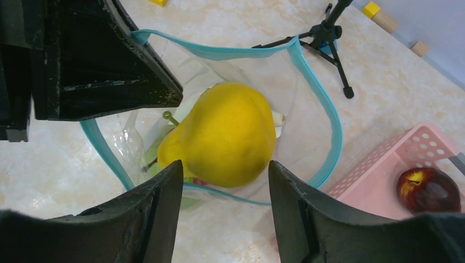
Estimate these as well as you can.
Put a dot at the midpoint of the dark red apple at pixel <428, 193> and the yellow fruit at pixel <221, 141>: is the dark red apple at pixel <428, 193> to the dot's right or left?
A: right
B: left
A

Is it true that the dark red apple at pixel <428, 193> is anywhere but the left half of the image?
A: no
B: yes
B

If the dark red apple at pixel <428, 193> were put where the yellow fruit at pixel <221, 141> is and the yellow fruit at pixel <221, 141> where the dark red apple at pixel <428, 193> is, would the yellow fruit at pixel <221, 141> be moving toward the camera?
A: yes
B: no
B

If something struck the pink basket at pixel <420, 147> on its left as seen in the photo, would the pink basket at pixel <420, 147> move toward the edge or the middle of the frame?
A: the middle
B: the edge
B

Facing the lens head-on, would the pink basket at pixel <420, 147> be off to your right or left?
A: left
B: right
A

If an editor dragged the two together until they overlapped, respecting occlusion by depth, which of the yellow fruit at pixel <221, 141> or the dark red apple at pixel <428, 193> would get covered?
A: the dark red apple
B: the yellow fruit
A

